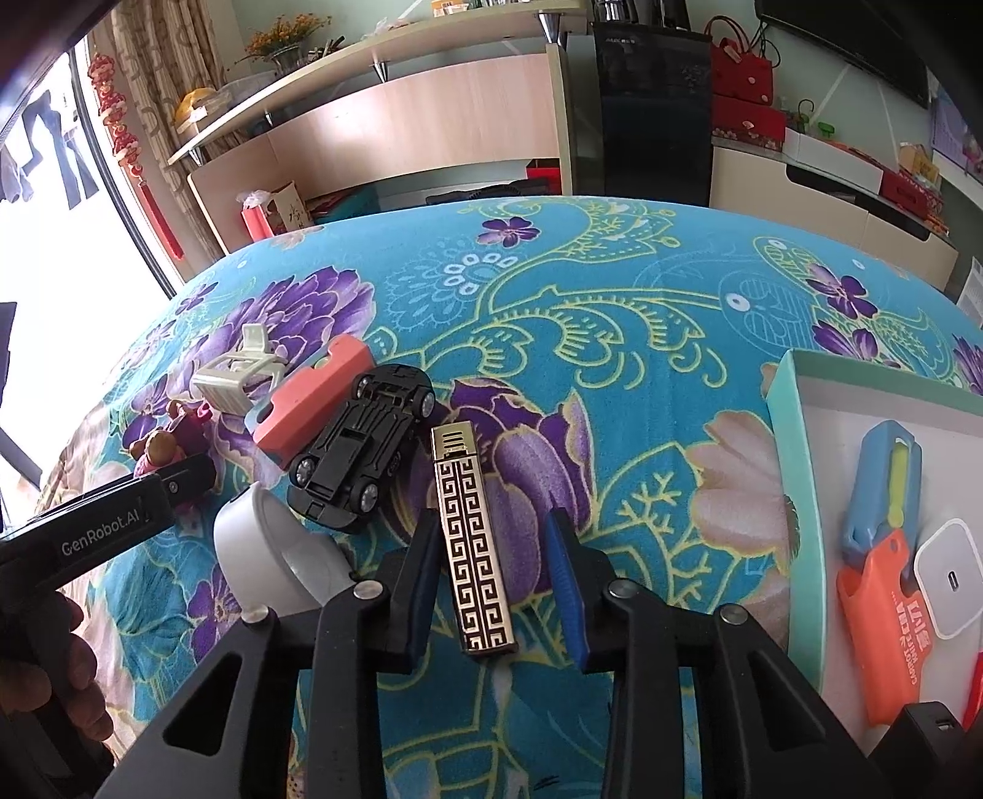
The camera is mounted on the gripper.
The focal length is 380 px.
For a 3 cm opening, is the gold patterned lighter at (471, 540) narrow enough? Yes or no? Yes.
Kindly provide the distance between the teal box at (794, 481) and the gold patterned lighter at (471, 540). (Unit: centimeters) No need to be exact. 11
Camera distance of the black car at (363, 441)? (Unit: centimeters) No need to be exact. 13
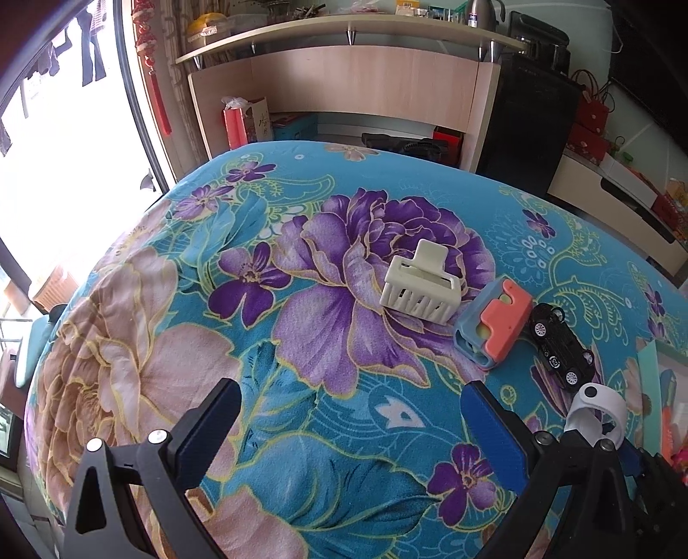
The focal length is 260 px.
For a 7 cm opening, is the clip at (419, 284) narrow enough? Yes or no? Yes.
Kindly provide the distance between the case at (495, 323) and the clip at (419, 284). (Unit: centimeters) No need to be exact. 6
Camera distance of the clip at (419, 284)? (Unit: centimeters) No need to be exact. 16
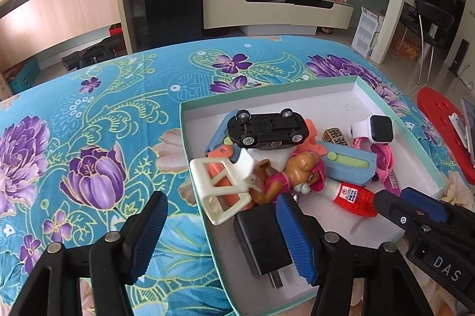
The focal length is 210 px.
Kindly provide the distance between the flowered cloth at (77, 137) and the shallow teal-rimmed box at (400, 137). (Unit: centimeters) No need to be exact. 46
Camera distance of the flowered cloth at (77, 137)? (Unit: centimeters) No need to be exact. 24
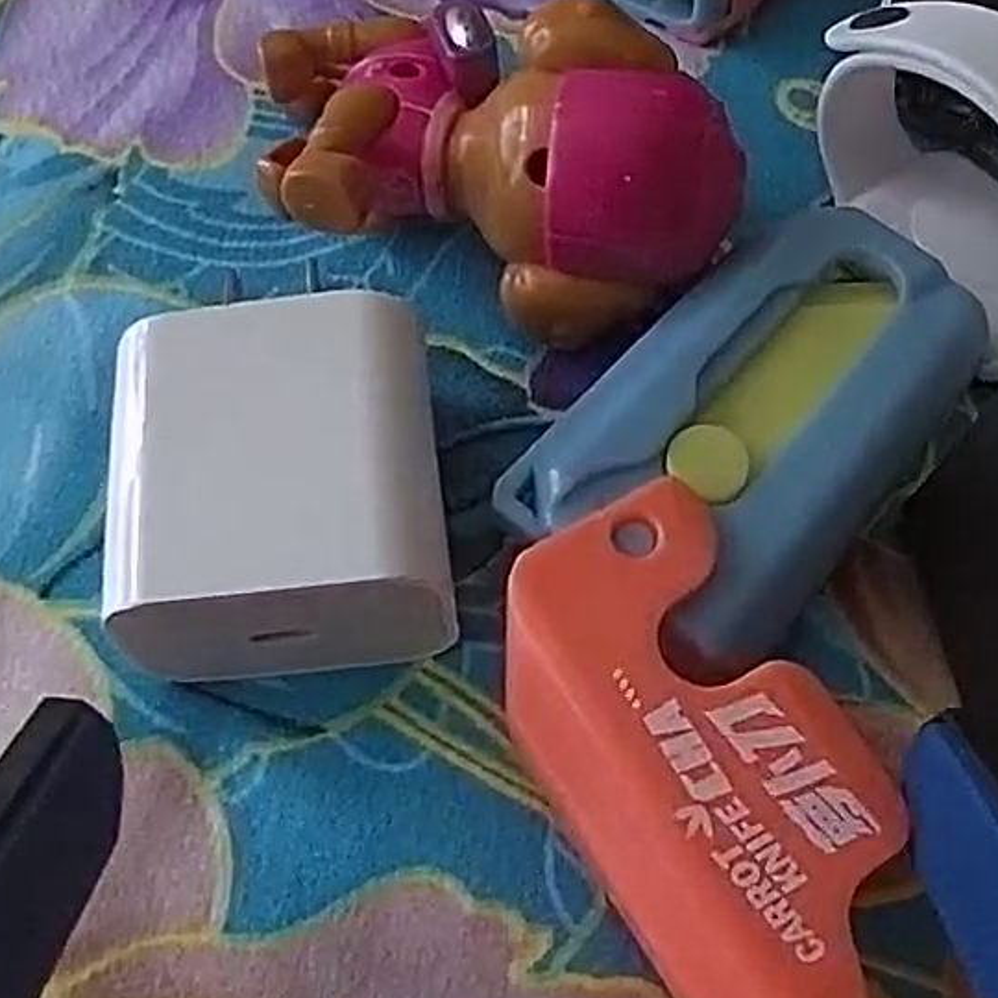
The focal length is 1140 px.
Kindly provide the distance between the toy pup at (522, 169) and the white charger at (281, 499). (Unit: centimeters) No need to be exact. 6
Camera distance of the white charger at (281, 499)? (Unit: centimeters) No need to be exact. 13
